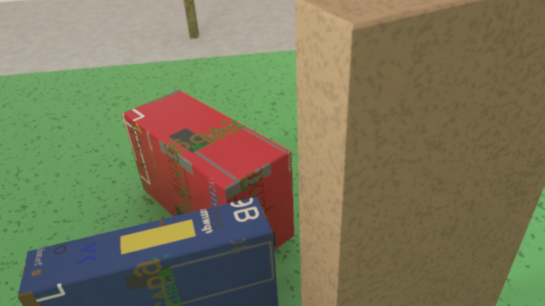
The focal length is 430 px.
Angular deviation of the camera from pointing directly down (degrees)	55
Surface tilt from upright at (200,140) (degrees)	90
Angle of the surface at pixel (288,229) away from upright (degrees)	0
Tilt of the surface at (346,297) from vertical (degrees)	0
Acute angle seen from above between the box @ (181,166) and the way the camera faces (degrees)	40
